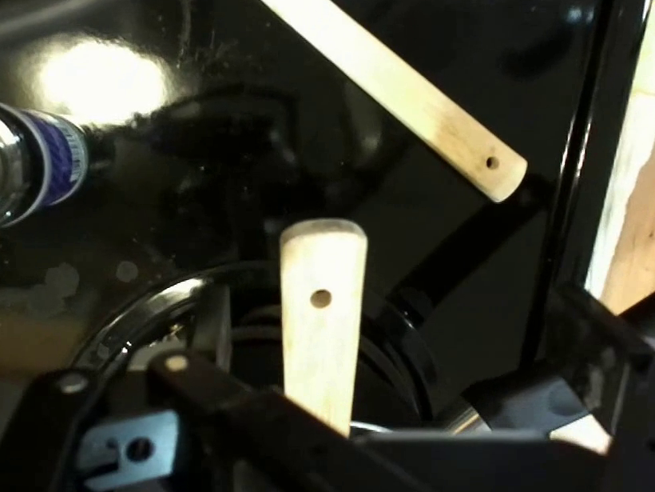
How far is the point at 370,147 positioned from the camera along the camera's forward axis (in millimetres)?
319

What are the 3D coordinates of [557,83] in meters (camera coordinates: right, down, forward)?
(0.125, -0.089, 0.334)

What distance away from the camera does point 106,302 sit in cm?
30.5

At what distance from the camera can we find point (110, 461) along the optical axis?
0.349 ft

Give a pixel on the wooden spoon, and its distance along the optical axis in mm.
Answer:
(324, 334), 177 mm

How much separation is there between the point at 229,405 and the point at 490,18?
11.35 inches

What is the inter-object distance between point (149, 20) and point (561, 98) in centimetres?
22.4

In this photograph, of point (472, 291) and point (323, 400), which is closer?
point (323, 400)

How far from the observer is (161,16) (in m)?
0.286

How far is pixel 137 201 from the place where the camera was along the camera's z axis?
0.981ft

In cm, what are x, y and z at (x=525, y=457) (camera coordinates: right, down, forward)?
(3.1, 3.3, 9.5)

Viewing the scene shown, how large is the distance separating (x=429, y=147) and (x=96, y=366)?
21.6 cm

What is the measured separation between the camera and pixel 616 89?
1.119 ft

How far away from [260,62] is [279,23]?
22mm

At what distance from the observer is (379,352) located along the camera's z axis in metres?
0.325

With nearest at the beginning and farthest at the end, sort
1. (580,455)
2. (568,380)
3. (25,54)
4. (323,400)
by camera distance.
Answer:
1. (580,455)
2. (568,380)
3. (323,400)
4. (25,54)

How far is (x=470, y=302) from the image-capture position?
346 millimetres

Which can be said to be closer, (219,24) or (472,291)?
(219,24)
